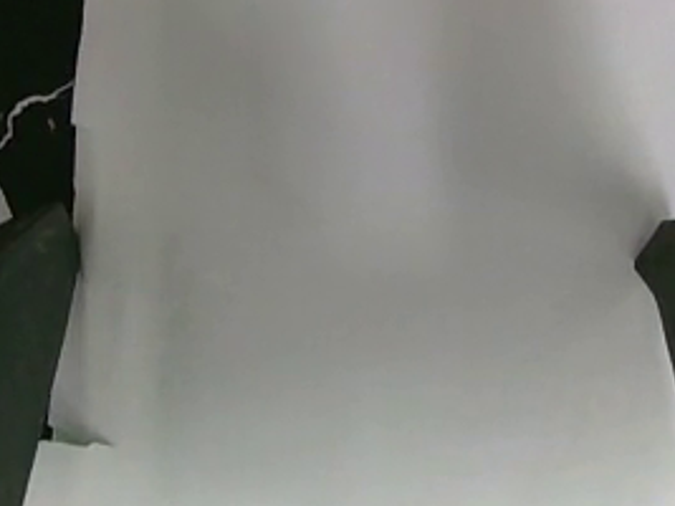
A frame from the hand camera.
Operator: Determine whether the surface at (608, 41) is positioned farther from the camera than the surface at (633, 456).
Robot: No.
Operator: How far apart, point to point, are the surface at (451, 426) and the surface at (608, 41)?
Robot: The distance separating the surface at (451, 426) and the surface at (608, 41) is roughly 0.071 m.
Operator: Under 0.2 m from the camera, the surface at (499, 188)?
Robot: Yes.
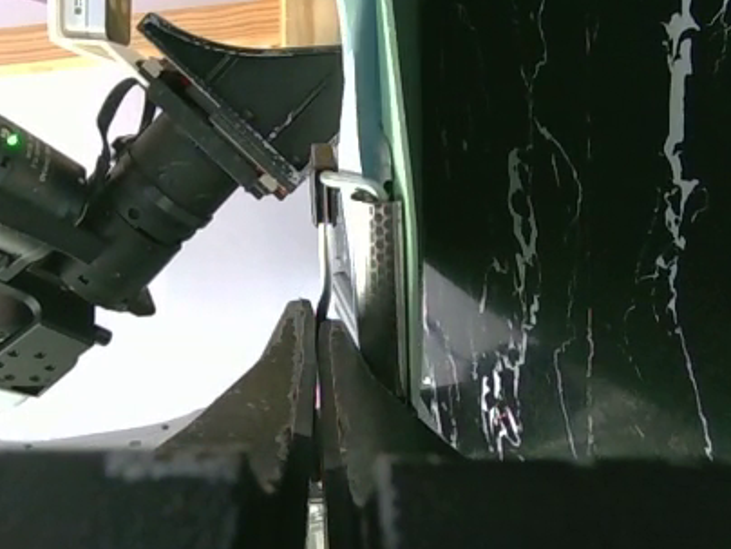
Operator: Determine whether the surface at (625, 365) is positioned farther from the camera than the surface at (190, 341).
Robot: No.
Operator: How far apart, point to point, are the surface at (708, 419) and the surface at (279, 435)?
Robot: The distance separating the surface at (708, 419) and the surface at (279, 435) is roughly 0.135 m.
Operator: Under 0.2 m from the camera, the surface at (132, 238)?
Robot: No.
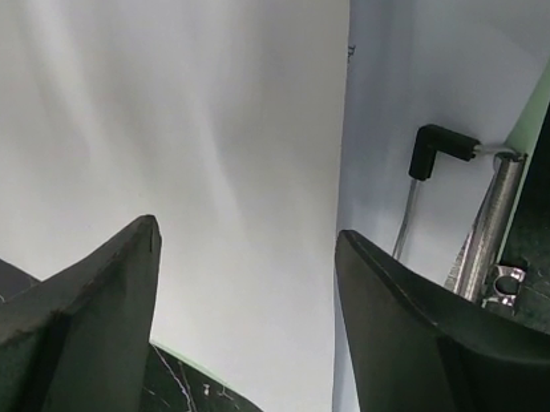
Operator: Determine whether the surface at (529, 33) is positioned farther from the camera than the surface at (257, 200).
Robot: No.
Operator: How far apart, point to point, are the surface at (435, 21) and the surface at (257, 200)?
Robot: The distance separating the surface at (435, 21) and the surface at (257, 200) is roughly 0.089 m.
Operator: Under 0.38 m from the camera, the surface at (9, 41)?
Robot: Yes.
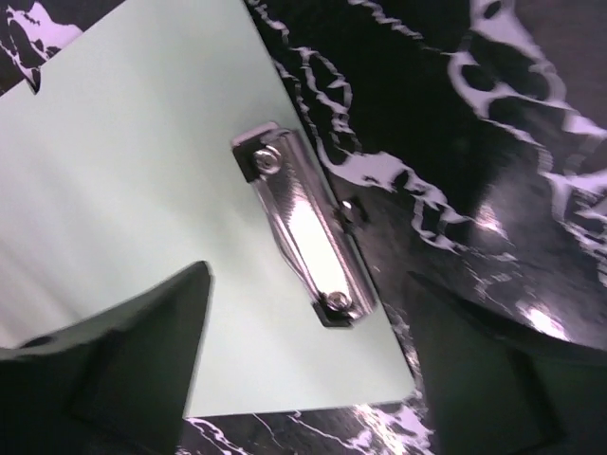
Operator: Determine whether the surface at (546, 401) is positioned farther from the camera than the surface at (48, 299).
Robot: No.
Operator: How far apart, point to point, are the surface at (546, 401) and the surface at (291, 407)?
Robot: The distance separating the surface at (546, 401) and the surface at (291, 407) is roughly 0.193 m.
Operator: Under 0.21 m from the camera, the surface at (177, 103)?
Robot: Yes.
